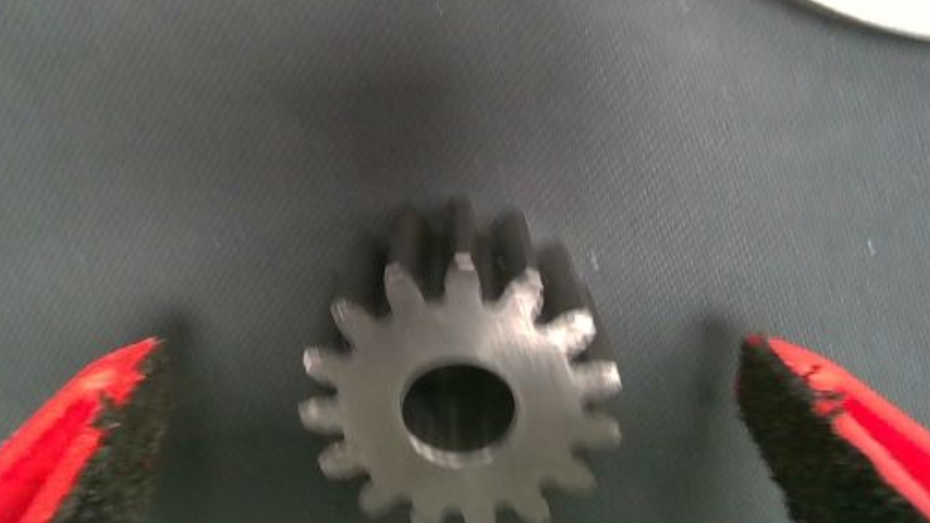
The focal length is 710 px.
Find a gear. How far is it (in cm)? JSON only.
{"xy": [463, 407], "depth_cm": 10.0}
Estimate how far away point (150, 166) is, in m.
0.11
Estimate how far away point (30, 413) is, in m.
0.13
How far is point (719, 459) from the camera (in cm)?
11.8
